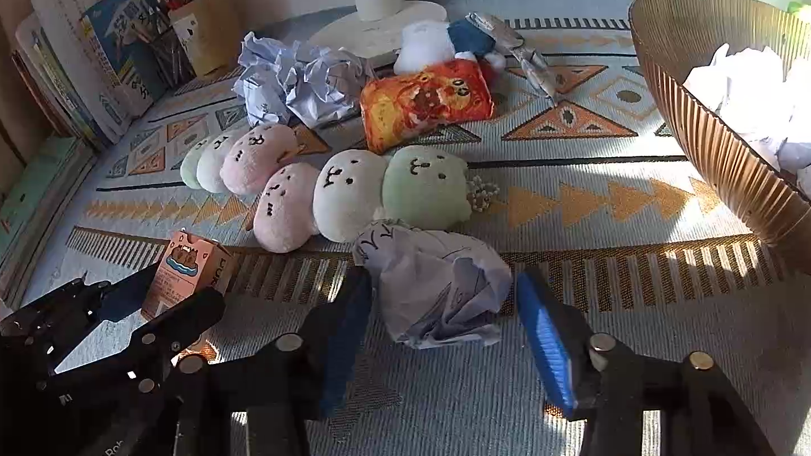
depth check: the ribbed golden bowl near <719, 147> vs the box near <191, 271>, which is farther
=> box
The crumpled paper ball near <443, 294>: how wide in m? Leave out the unit.
=> 0.047
How far from the ribbed golden bowl near <719, 147> is the crumpled paper ball near <443, 294> in m? Leave out the unit.
=> 0.111
